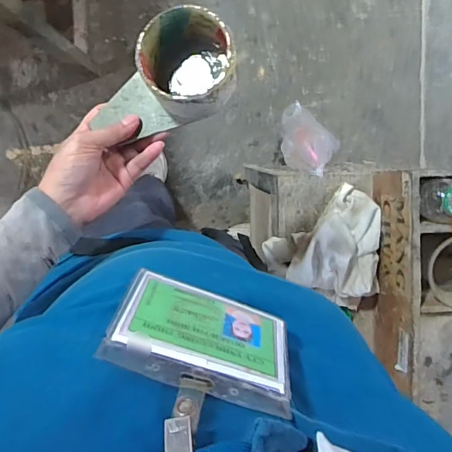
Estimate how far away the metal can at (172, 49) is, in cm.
38.4
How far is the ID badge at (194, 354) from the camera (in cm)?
24.6
